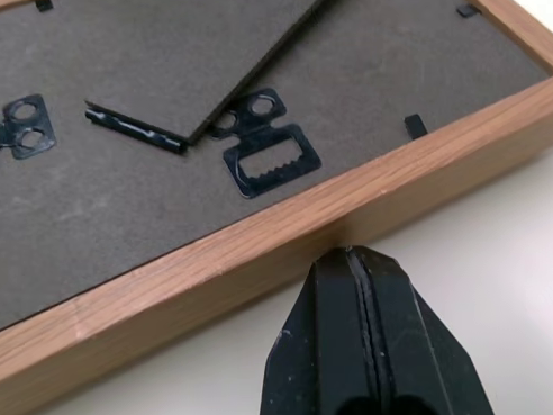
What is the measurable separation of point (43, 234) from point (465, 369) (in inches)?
3.39

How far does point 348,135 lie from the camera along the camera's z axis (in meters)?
0.105

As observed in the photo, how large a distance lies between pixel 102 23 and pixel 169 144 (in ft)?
0.180

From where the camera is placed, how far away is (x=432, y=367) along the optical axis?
59mm

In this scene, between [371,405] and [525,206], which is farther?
[525,206]

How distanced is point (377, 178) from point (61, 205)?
0.070 metres

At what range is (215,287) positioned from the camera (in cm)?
8.8

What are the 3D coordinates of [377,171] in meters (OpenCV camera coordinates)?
(0.022, -0.008, 0.095)

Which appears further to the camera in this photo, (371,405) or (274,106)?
(274,106)

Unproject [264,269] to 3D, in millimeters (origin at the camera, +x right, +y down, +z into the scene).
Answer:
(-2, 13, 91)

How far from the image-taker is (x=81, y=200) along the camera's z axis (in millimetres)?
100

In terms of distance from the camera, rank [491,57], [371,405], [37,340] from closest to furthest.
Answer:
[371,405] < [37,340] < [491,57]

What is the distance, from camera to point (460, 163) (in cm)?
9.7

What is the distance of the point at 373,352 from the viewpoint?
6.2 cm

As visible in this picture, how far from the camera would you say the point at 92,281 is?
0.088 m

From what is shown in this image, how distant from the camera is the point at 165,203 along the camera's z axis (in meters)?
0.097

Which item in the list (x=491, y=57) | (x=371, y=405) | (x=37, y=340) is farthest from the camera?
(x=491, y=57)

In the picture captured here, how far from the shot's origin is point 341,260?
8.3 centimetres

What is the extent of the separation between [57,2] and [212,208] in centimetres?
9.6

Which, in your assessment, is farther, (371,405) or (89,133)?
(89,133)

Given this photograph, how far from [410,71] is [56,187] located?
0.298ft

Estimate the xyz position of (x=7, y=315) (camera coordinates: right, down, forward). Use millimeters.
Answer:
(-52, 21, 87)
